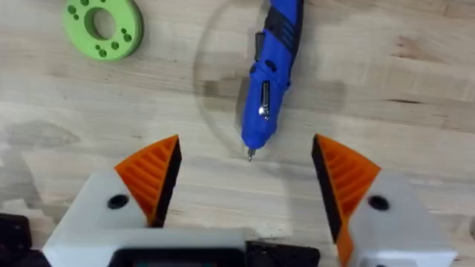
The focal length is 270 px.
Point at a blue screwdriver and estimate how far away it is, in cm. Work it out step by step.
Position in the image: (277, 40)
Endpoints: (250, 76), (289, 83)
Span in pixels = √((289 - 250)² + (83 - 76)²) = 40 px
Real span ≈ 5.1 cm
Distance = focal length × real span / span in pixels = 270 × 5.1 / 40 = 34.4 cm
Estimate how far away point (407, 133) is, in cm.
40.4
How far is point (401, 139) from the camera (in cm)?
40.7
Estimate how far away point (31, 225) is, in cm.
45.6
